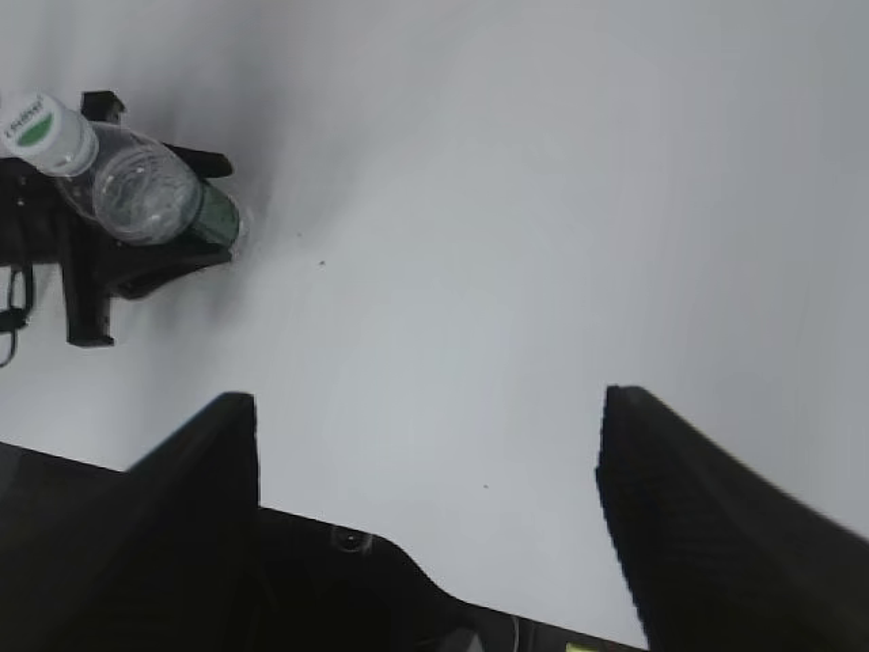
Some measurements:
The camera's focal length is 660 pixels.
How far past the fingertips, in the pointing direction, is the bottle at (144, 190) in cm? Just the number.
Answer: 25.6
lateral offset of the bottle at (144, 190) from the gripper fingers in cm? Just the number. Positive means right.
Answer: -14.9
